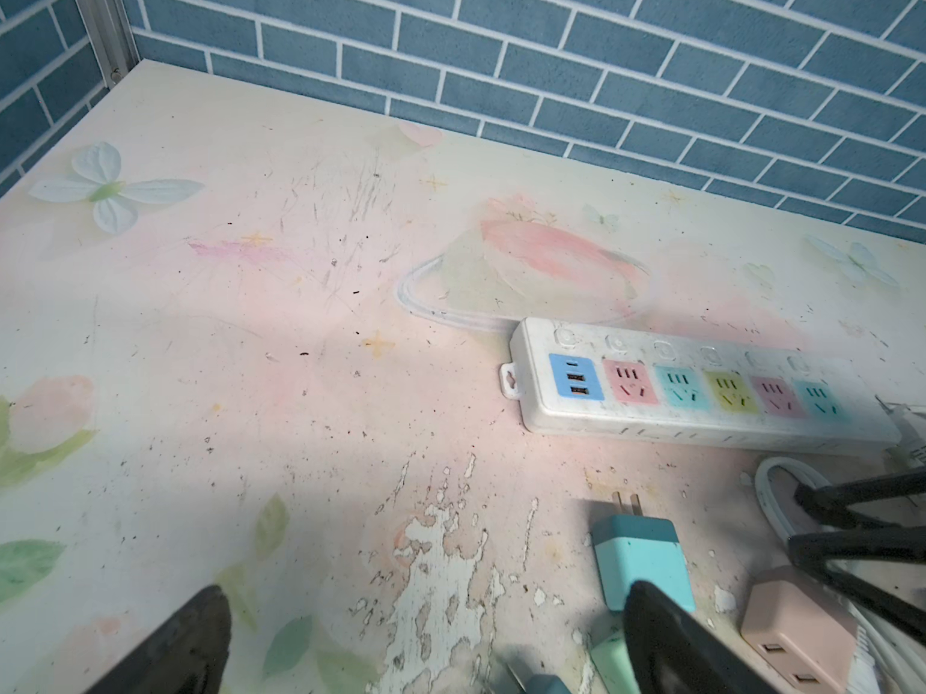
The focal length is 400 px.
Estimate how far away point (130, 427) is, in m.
0.23
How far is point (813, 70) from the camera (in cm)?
47.7
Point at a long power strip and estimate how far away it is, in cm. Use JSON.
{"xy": [592, 380], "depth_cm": 27.9}
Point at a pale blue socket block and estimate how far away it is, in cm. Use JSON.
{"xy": [637, 542], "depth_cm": 22.7}
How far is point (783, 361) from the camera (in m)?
0.33
